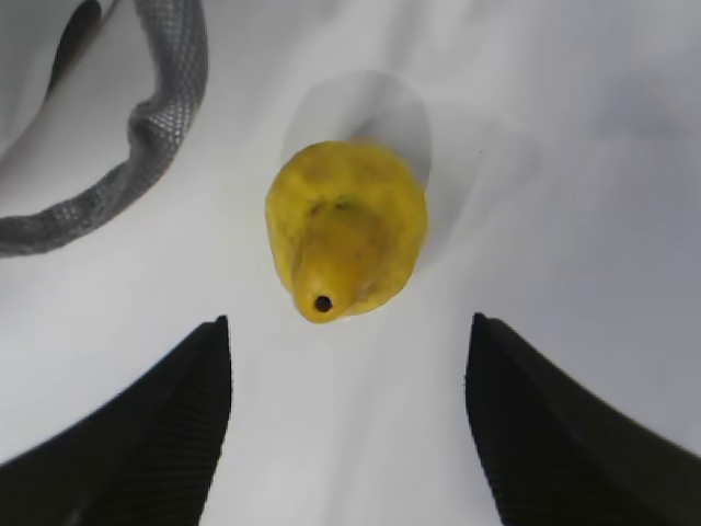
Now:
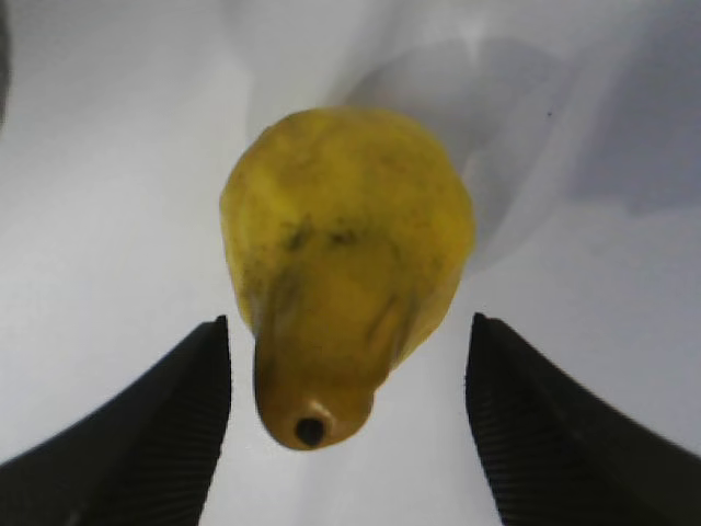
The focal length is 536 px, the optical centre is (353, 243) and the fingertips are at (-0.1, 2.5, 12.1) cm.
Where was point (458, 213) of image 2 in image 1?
[414, 199]
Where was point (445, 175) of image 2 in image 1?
[405, 178]
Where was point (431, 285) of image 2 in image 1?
[396, 239]
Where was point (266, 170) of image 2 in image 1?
[297, 173]
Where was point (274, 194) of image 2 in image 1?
[301, 185]
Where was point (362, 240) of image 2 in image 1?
[353, 207]
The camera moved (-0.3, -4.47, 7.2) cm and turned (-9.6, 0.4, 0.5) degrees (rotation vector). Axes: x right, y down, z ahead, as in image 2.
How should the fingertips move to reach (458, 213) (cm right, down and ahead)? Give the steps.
Same point in image 1: (414, 199)
Lens distortion: small
Without the rotation = (414, 199) rotated by (9.6, -0.4, -0.5) degrees = (411, 106)
Disparity in y = 106 - 213 = -107 px
Pixels from centre = 106 - 243 = -137 px
Depth = (focal length * move down - pixels from centre * move ahead) / disparity = (536 * (-4.47) - (-137) * 7.2) / (-107) = (-2395.92 - (-986.4)) / (-107) = -1409.52 / (-107) = 13.2 cm
Right of the camera = (x - centre x) * depth / focal length = (458 - 353) * 13.2 / 536 = 2.6 cm
Down from the camera = (y - centre y) * depth / focal length = (213 - 243) * 13.2 / 536 = -0.7 cm
Offset = (right, down, depth) - fingertips = (2.6, -0.7, 13.2) - (-0.1, 2.5, 12.1) = (2.7, -3.2, 1.1) cm
Between the fingers? no
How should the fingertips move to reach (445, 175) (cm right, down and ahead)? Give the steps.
Same point in image 1: (405, 178)
Lens distortion: small
Without the rotation = (405, 178) rotated by (9.6, -0.4, -0.5) degrees = (402, 84)
Disparity in y = 84 - 175 = -91 px
Pixels from centre = 84 - 243 = -159 px
Depth = (focal length * move down - pixels from centre * move ahead) / disparity = (536 * (-4.47) - (-159) * 7.2) / (-91) = (-2395.92 - (-1144.8)) / (-91) = -1251.12 / (-91) = 13.7 cm
Right of the camera = (x - centre x) * depth / focal length = (445 - 353) * 13.7 / 536 = 2.4 cm
Down from the camera = (y - centre y) * depth / focal length = (175 - 243) * 13.7 / 536 = -1.7 cm
Offset = (right, down, depth) - fingertips = (2.4, -1.7, 13.7) - (-0.1, 2.5, 12.1) = (2.5, -4.2, 1.6) cm
Between the fingers? no
